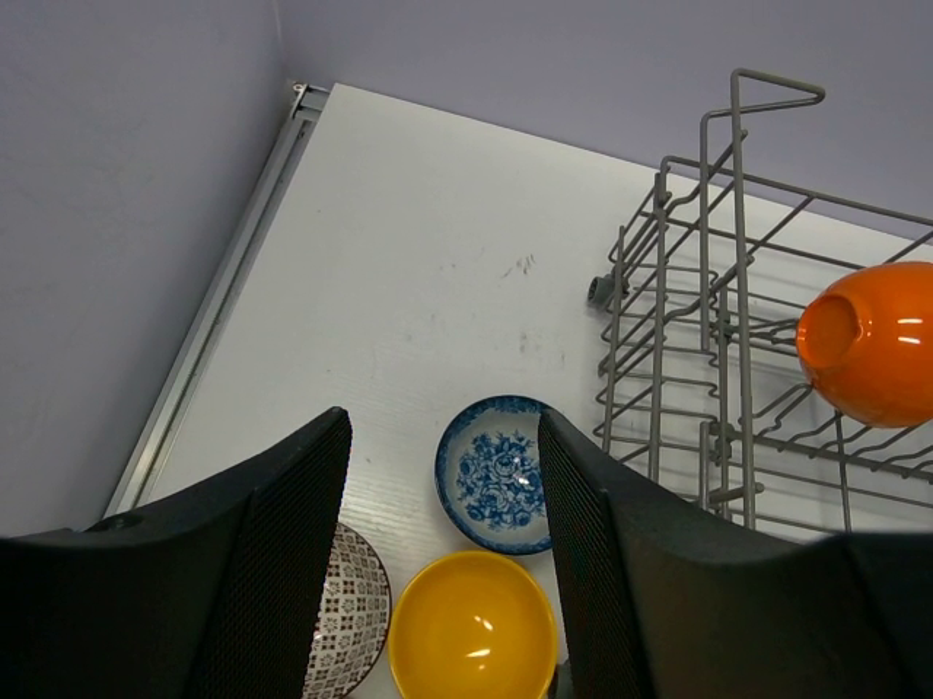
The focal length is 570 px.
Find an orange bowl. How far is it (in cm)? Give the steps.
Pixel: (866, 331)
Edges: (864, 270), (864, 423)
Size in the image = 423 - 270 = 153 px
Actual size ≈ 10.3 cm
Distance from the camera = focal length · actual size / size in the image = 570 · 10.3 / 153 = 38.4 cm
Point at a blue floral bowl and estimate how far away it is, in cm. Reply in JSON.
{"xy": [487, 469], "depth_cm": 46.9}
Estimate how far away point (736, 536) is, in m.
0.070
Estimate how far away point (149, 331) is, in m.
0.458
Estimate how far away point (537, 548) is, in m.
0.404
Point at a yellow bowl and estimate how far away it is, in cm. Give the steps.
Pixel: (471, 632)
Edges: (391, 624), (554, 624)
Size in the image = 554 - 391 = 163 px
Actual size ≈ 10.9 cm
Distance from the camera = focal length · actual size / size in the image = 570 · 10.9 / 163 = 38.1 cm
